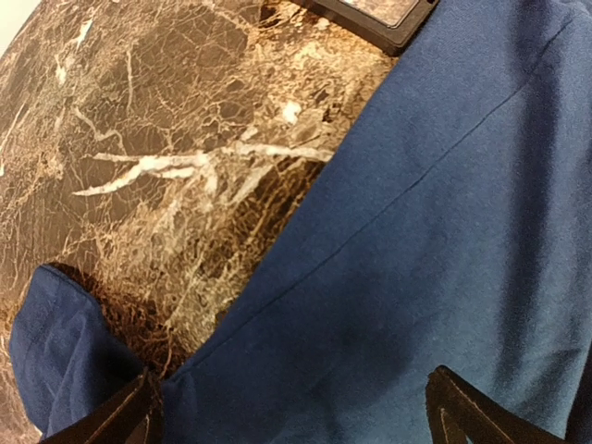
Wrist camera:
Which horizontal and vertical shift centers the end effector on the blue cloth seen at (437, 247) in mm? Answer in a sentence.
The end effector points straight at the blue cloth seen at (437, 247) after shifting 50 mm right and 37 mm up.

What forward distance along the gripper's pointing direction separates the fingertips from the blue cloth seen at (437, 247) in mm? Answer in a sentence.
The axial distance from the jaws to the blue cloth seen at (437, 247) is 28 mm.

